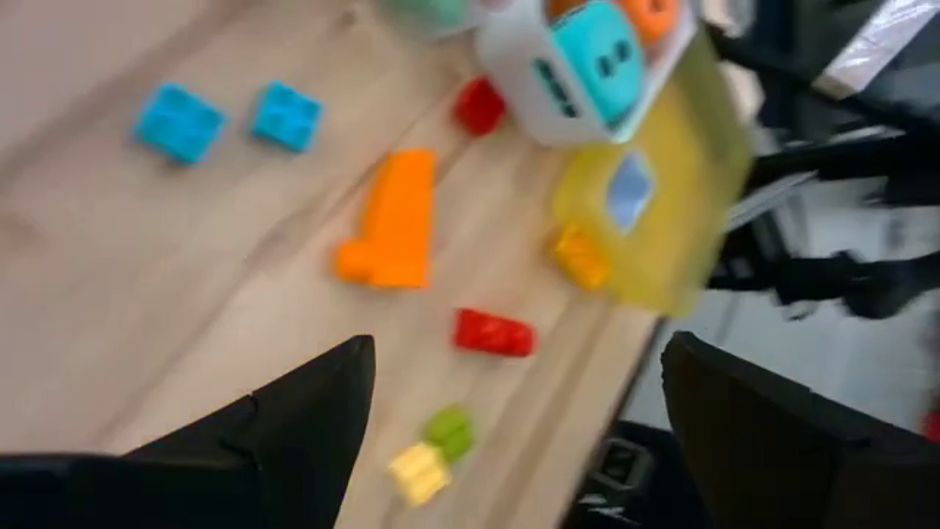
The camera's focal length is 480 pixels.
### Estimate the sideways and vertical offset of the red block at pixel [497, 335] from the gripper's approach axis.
right 0.7 centimeters, down 11.8 centimeters

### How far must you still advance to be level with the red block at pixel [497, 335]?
23.0 centimeters

